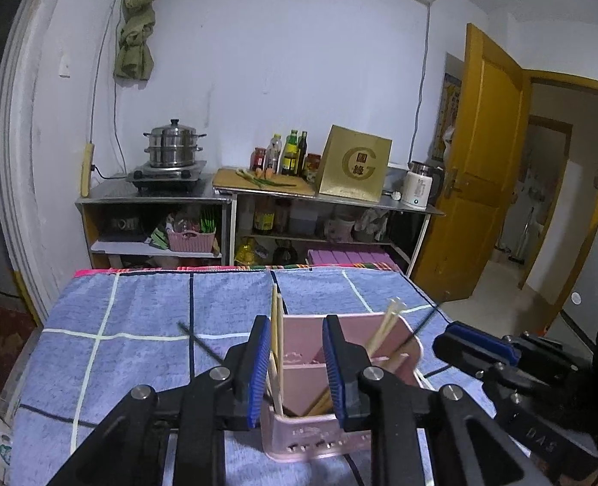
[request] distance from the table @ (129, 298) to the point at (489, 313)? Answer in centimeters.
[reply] ~237.0 cm.
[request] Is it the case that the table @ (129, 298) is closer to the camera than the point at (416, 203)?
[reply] Yep.
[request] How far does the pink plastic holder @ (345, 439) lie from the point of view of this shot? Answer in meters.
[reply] ~0.216 m.
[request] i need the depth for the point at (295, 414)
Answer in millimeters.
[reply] ~234 mm.
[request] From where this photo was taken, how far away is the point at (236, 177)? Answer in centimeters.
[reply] ~116.2 cm.
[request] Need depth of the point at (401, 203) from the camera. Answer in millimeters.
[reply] ~1310 mm.
